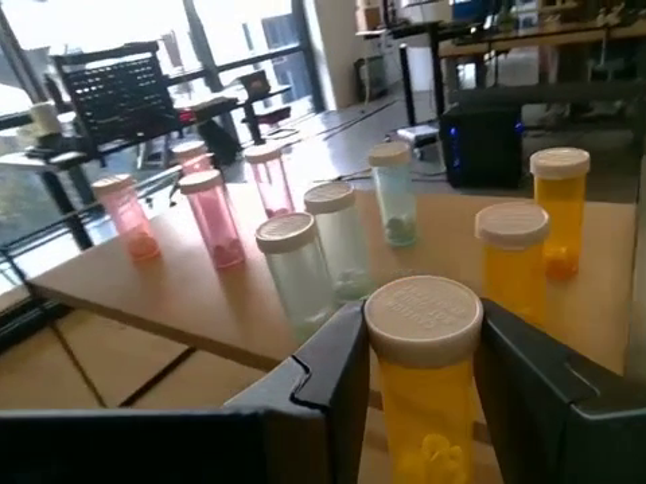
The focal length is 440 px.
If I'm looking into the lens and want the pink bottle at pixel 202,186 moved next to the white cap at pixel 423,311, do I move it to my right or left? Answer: Left.
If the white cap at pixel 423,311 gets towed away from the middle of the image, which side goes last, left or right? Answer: Left.
